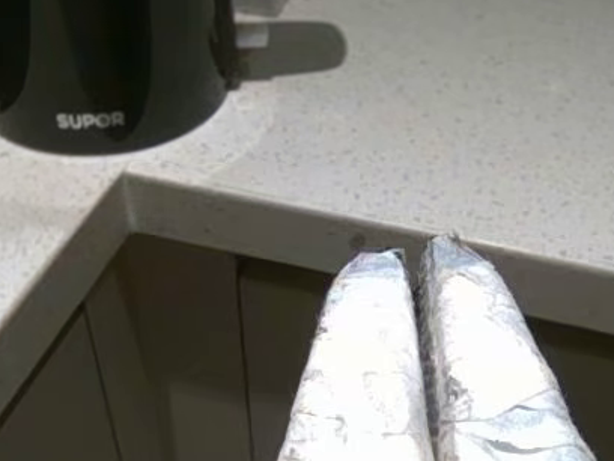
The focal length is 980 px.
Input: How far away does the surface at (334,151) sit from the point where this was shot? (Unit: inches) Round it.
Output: About 20in
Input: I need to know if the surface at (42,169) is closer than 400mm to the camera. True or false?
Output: False
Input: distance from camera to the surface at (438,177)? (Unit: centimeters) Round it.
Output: About 50cm
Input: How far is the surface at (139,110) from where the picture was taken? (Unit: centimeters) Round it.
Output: About 51cm
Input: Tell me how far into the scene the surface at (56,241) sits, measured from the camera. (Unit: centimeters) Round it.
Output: About 46cm
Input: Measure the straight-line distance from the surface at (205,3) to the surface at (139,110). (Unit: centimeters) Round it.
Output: About 6cm
